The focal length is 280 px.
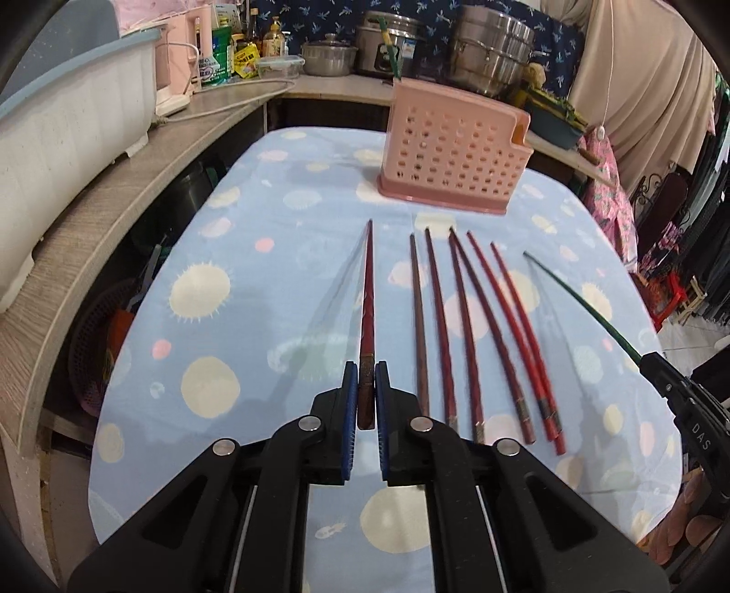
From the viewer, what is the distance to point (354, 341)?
0.706ft

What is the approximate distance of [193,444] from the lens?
148mm

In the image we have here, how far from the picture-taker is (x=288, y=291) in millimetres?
235

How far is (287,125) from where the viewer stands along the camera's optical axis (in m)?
0.729

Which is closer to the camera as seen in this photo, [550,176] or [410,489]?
[410,489]

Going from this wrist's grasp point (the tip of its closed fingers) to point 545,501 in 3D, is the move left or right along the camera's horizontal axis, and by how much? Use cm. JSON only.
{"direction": "right", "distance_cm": 4.2}

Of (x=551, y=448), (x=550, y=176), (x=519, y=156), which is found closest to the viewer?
(x=551, y=448)

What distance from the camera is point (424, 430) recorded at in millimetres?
71

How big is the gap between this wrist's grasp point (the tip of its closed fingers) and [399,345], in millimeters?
91

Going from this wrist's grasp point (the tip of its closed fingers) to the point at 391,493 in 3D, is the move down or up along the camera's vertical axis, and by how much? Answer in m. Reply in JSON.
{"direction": "down", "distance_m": 0.095}

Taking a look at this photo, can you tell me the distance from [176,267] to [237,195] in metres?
0.127

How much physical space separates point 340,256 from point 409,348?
0.110 meters

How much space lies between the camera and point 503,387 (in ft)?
0.668

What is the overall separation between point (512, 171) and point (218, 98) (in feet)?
1.864

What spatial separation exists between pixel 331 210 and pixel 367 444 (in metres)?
0.245

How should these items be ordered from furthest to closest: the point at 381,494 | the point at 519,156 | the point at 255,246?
the point at 519,156 > the point at 255,246 > the point at 381,494

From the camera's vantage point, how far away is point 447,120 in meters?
0.254

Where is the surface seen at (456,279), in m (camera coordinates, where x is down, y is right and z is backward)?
(-0.016, 0.089, -0.266)

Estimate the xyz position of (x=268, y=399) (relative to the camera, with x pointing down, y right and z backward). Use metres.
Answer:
(0.072, -0.068, -0.179)

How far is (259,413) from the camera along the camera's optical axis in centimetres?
17.2

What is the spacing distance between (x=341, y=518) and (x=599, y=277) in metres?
0.437

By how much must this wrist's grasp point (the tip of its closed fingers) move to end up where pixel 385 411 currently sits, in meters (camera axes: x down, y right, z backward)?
(0.002, 0.006, 0.046)

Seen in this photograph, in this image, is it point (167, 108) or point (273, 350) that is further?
point (167, 108)

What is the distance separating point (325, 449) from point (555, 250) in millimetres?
393

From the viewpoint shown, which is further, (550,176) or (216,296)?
(550,176)

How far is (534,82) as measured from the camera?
0.671 m

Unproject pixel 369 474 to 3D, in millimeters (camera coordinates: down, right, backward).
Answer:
(117, 2, -157)
